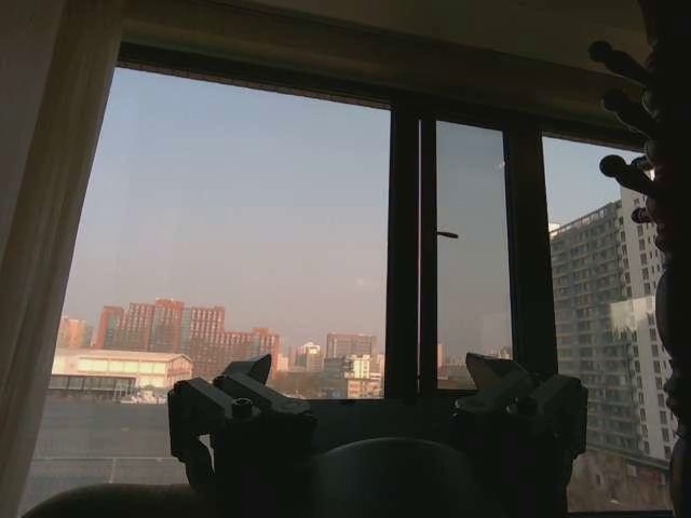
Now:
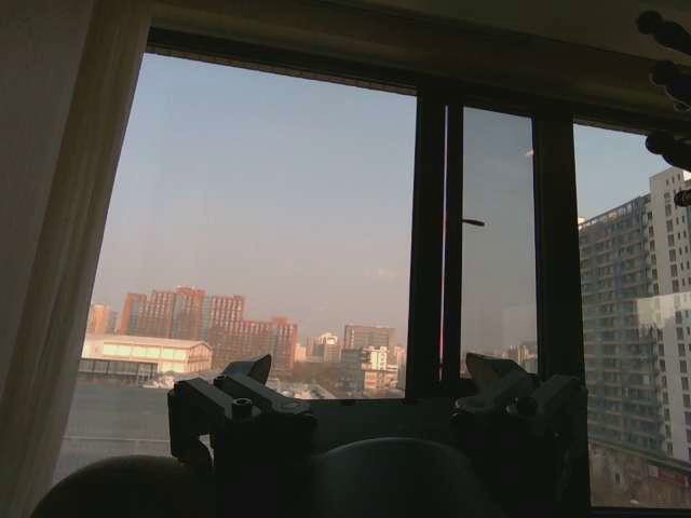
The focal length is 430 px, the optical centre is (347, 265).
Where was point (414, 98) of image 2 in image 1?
[388, 112]
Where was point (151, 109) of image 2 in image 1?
[127, 124]
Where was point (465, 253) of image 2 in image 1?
[442, 261]
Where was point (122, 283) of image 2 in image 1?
[98, 298]
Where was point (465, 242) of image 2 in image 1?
[440, 253]
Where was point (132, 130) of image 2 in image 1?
[108, 145]
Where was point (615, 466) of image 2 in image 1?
[596, 467]
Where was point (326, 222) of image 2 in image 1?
[304, 234]
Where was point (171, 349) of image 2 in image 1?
[149, 362]
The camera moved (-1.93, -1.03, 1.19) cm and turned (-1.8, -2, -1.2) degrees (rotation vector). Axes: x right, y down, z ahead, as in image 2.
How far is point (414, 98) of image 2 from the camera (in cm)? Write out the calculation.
Match in image 1: (388, 112)
Lens distortion: small
Without the rotation = (388, 112) rotated by (1.8, 2, 1.2) degrees = (407, 97)
Parallax in x = 407 - 414 = -7 px, too small to triangulate
Estimated depth ≈ 139.4 cm
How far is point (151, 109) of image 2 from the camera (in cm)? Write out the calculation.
Match in image 1: (127, 124)
Lens distortion: small
Without the rotation = (127, 124) rotated by (1.8, 2, 1.2) degrees = (146, 107)
Parallax in x = 146 - 151 = -5 px, too small to triangulate
Estimated depth ≈ 123.7 cm
